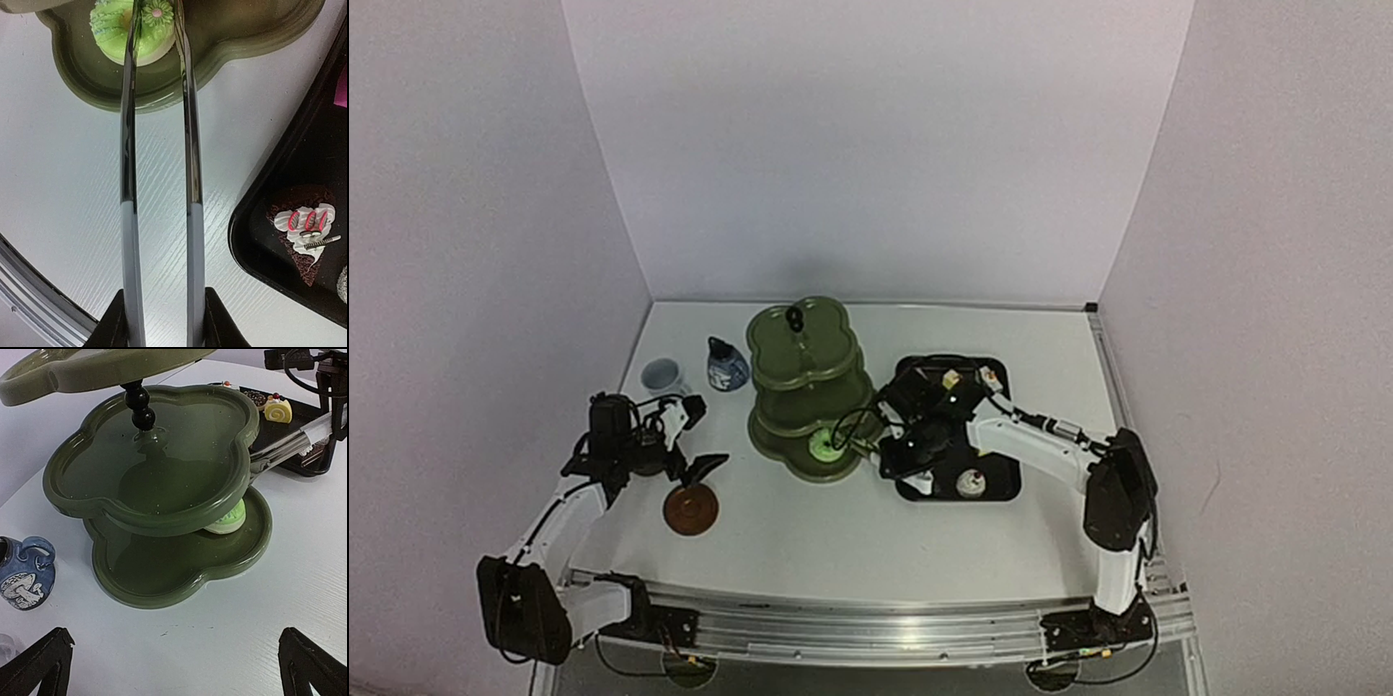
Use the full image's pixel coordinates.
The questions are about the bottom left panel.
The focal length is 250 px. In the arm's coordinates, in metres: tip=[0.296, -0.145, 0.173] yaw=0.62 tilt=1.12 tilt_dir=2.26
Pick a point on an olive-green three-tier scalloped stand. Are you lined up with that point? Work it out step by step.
Olive-green three-tier scalloped stand: at (169, 480)
Spot straight below the gripper: (199, 668)
Error right in the image ≈ -0.012 m
Error up in the image ≈ 0.140 m
Image right, in the arm's axes = (cos(yaw), sin(yaw)) = (cos(0.62), sin(0.62)) = (0.814, 0.581)
Image up, in the arm's axes = (-sin(yaw), cos(yaw)) = (-0.581, 0.814)
Move = error right · image right + error up · image up = -0.012 · (0.814, 0.581) + 0.140 · (-0.581, 0.814) = (-0.091, 0.107) m
Target = tip + move = (0.296, -0.145) + (-0.091, 0.107) = (0.205, -0.038) m
Length of the move = √((-0.091)² + 0.107²) = 0.140 m
Lined up (within 0.02 m)? 0.140 ≥ 0.02, so no
